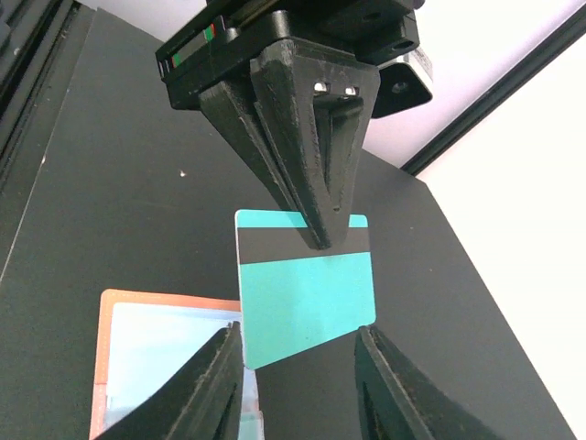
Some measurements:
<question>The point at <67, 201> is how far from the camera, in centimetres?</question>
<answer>25.5 cm</answer>
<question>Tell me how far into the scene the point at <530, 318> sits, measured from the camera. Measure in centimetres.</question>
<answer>59.4 cm</answer>
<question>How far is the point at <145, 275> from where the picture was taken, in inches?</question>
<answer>10.1 in</answer>
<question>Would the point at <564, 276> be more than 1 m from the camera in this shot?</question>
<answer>no</answer>
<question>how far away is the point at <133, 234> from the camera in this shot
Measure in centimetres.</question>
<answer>27.2 cm</answer>
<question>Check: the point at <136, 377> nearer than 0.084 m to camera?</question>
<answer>no</answer>
